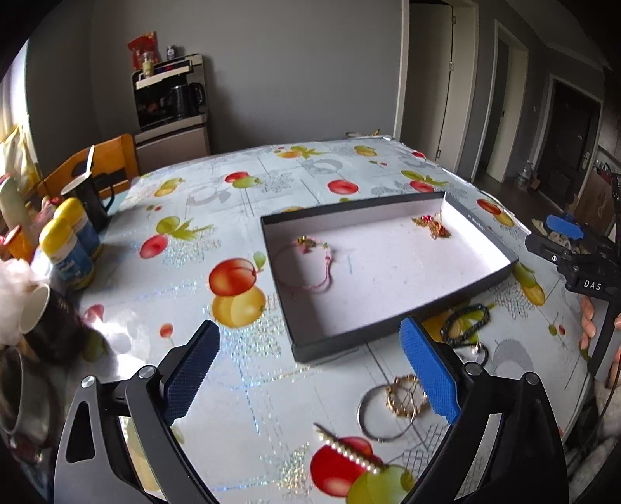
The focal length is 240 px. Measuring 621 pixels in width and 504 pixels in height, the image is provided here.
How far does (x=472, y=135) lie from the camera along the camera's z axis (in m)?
1.75

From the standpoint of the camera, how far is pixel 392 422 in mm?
148

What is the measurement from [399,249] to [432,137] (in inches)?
93.19

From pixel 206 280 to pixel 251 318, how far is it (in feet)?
0.26

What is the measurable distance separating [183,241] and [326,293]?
21.9 cm

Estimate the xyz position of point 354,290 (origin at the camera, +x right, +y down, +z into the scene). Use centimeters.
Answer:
(4.6, 3.5, 24.5)

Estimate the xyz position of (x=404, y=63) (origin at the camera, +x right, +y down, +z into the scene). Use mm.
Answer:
(650, -1339, 1160)

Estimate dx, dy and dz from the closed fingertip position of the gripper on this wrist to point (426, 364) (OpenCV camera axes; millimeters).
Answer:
(46, 8, -51)

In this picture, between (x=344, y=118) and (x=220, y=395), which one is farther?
(x=344, y=118)

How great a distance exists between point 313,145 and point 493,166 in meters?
3.19

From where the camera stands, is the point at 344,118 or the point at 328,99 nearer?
the point at 328,99

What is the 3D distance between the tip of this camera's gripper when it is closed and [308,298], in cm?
10.8

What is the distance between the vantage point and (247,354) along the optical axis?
196 millimetres

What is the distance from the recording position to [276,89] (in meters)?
1.12

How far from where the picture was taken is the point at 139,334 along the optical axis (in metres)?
0.20

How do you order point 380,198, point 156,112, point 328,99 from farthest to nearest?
1. point 328,99
2. point 156,112
3. point 380,198

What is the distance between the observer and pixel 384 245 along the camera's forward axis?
29.4cm

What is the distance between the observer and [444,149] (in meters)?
2.01

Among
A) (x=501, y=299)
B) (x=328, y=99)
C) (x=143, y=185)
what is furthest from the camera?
(x=328, y=99)

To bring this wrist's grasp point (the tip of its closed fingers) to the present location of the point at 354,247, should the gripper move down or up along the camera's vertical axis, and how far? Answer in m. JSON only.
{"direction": "up", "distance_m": 0.045}

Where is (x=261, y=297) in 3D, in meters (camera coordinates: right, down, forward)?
(-0.051, 0.042, 0.242)

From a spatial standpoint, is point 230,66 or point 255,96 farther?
point 255,96

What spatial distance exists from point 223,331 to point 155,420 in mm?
175

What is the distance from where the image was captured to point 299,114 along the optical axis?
49.77 inches

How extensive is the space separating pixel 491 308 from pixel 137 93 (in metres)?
1.55

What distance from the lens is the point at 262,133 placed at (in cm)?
127.2

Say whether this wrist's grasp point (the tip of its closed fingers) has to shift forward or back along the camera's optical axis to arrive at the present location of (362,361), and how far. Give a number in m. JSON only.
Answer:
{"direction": "forward", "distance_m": 0.060}
